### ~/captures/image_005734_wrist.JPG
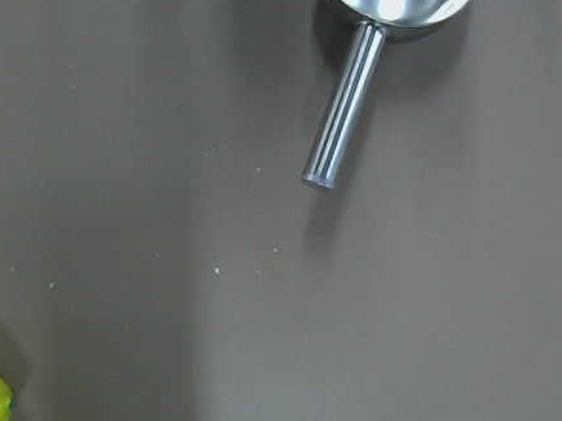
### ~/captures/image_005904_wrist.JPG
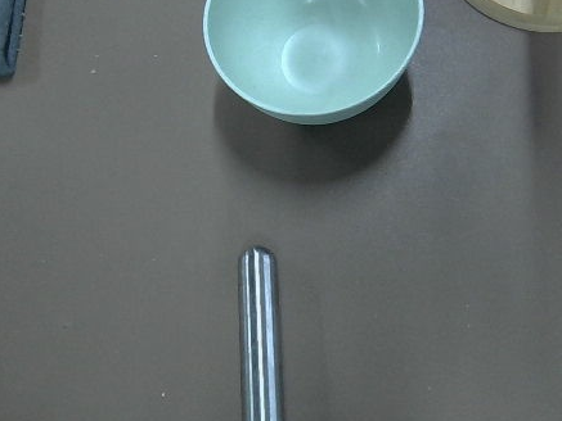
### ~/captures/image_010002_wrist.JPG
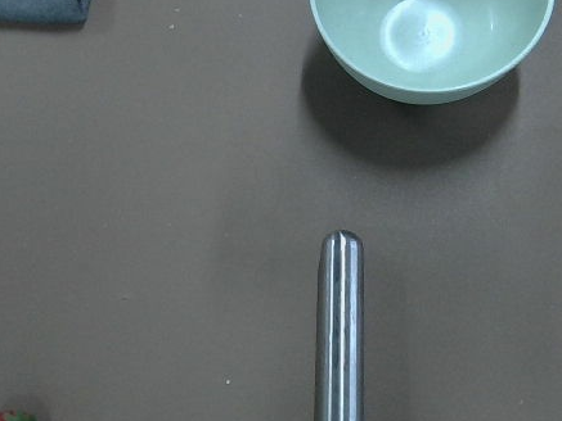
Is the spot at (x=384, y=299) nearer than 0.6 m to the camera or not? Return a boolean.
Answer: True
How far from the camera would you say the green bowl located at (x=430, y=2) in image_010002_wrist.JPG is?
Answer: 0.37 m
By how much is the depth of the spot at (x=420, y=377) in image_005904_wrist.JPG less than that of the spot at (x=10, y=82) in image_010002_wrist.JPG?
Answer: 0.06 m
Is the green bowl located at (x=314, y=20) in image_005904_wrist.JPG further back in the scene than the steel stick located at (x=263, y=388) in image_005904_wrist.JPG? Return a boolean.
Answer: True
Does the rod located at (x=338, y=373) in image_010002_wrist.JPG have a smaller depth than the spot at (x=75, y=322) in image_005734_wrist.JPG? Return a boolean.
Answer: True
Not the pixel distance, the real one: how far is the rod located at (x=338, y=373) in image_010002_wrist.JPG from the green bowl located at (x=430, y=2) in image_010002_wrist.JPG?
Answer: 0.24 m
